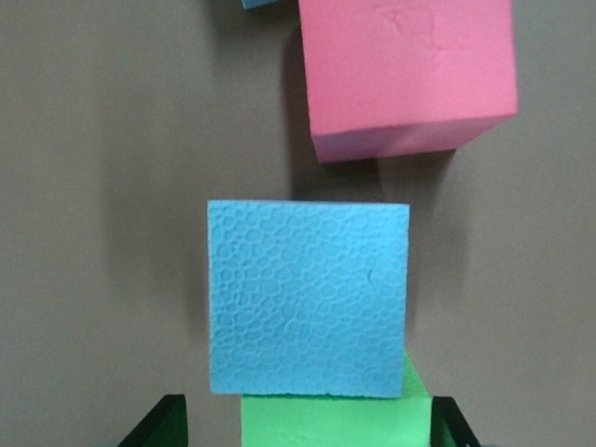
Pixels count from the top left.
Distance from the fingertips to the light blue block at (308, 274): 7cm.
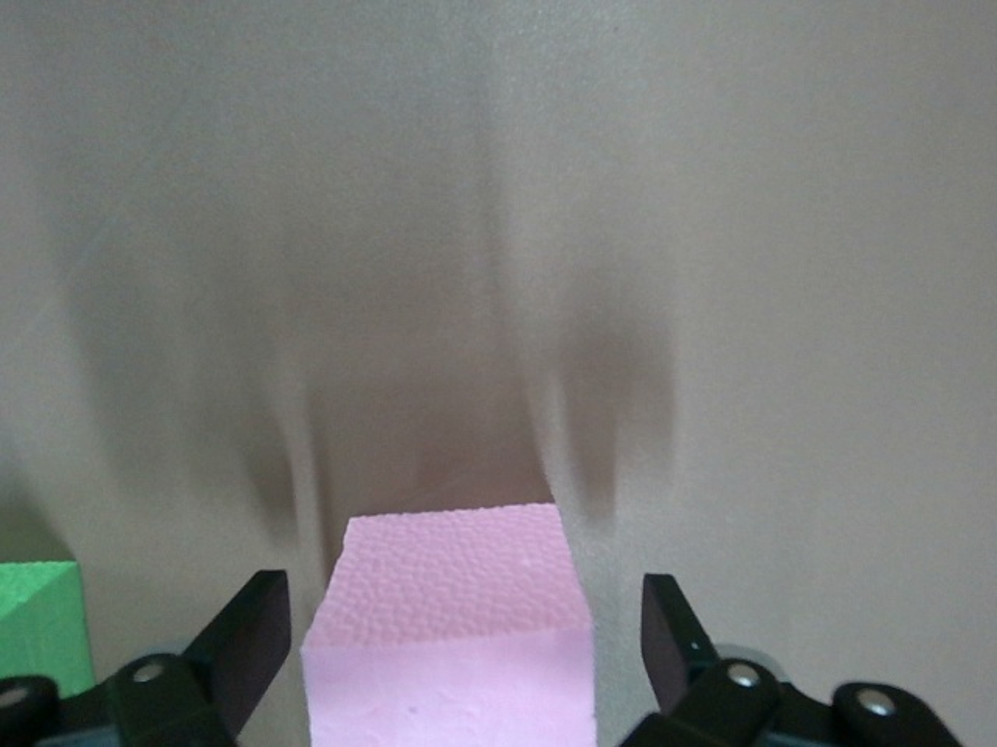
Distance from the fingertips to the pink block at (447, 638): 5cm.
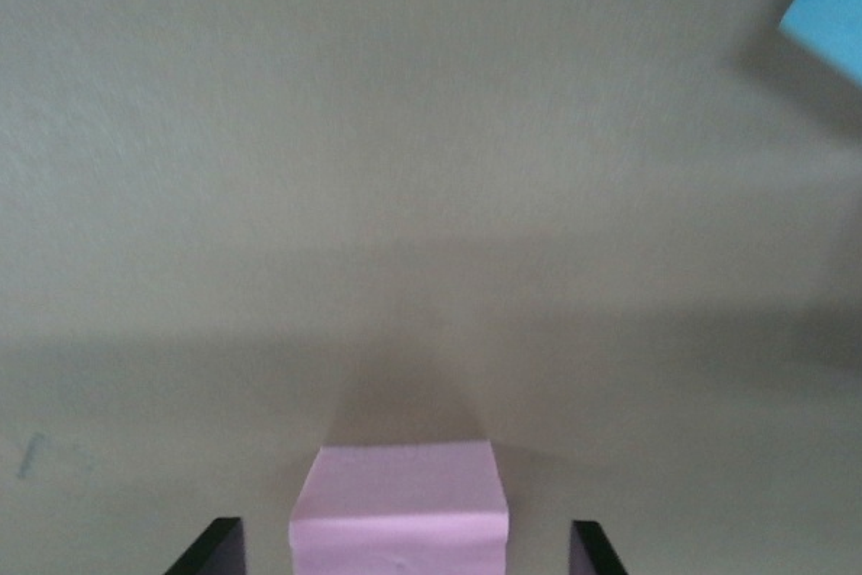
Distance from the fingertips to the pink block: 2cm.
